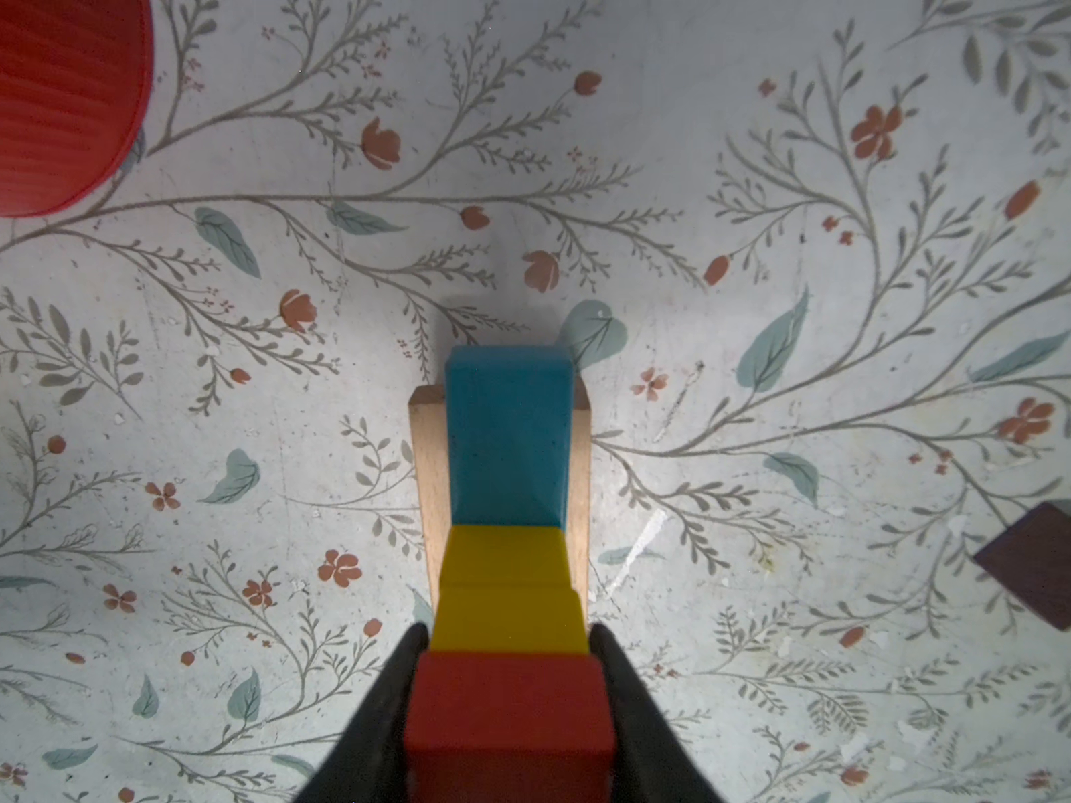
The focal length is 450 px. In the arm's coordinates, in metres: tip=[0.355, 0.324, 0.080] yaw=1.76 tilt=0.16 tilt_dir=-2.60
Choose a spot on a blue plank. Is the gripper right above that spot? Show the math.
Blue plank: pixel (508, 483)
Where the gripper would land: (515, 479)
Offset right in the image ≈ 0.000 m
Offset up in the image ≈ 0.023 m
Image right, in the arm's axes = (cos(yaw), sin(yaw)) = (cos(1.76), sin(1.76)) = (-0.188, 0.982)
Image up, in the arm's axes = (-sin(yaw), cos(yaw)) = (-0.982, -0.188)
Move = offset right × image right + offset up × image up = 0.000 × (-0.188, 0.982) + 0.023 × (-0.982, -0.188) = (-0.023, -0.004) m
Target = tip + move = (0.355, 0.324) + (-0.023, -0.004) = (0.332, 0.320) m
Length of the move = √((-0.023)² + (-0.004)²) = 0.023 m
Lined up (within 0.02 m)? 0.023 ≥ 0.02, so no
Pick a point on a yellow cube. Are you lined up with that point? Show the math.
Yellow cube: pixel (490, 617)
Where the gripper would land: (515, 479)
Offset right in the image ≈ -0.002 m
Offset up in the image ≈ 0.013 m, after correcting for the viewing angle (in raw pixels, the point is below the landing spot)
Image right, in the arm's axes = (cos(yaw), sin(yaw)) = (cos(1.76), sin(1.76)) = (-0.188, 0.982)
Image up, in the arm's axes = (-sin(yaw), cos(yaw)) = (-0.982, -0.188)
Move = offset right × image right + offset up × image up = -0.002 × (-0.188, 0.982) + 0.013 × (-0.982, -0.188) = (-0.012, -0.004) m
Target = tip + move = (0.355, 0.324) + (-0.012, -0.004) = (0.343, 0.320) m
Length of the move = √((-0.012)² + (-0.004)²) = 0.013 m
Lined up (within 0.02 m)? 0.013 < 0.02, so yes
